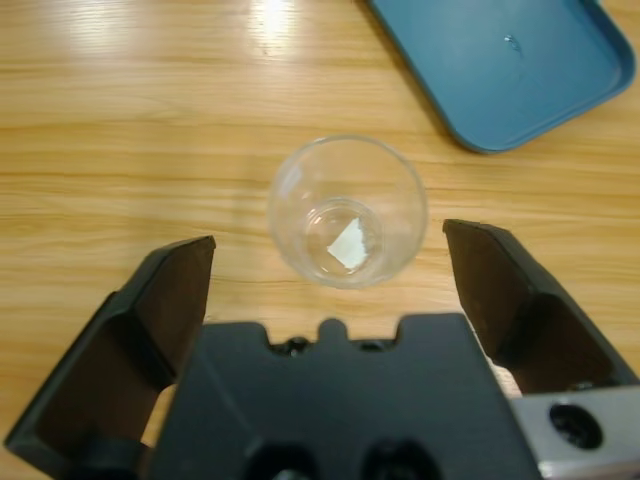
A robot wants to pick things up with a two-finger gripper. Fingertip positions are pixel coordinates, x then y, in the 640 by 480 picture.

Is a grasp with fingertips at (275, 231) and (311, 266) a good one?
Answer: No

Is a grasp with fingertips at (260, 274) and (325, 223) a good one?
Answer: Yes

